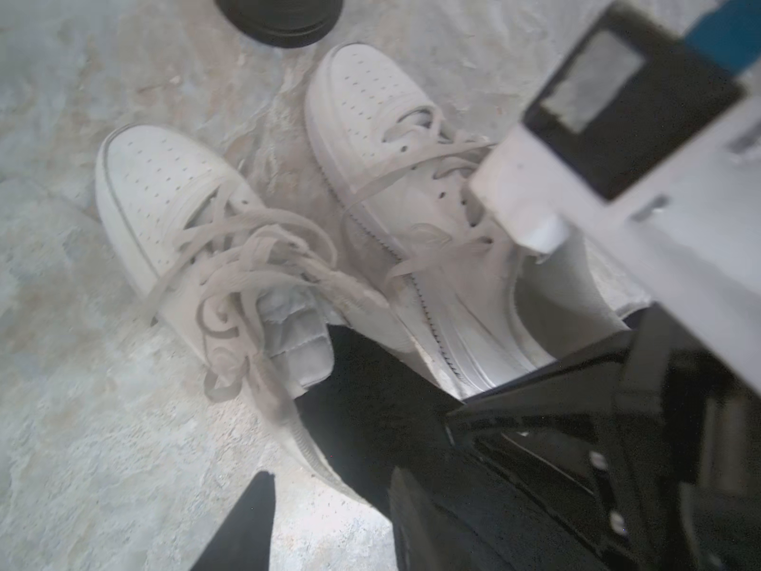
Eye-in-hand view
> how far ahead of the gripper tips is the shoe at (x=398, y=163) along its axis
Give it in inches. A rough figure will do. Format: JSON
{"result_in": 6}
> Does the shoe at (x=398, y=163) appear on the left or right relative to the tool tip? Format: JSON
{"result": "right"}
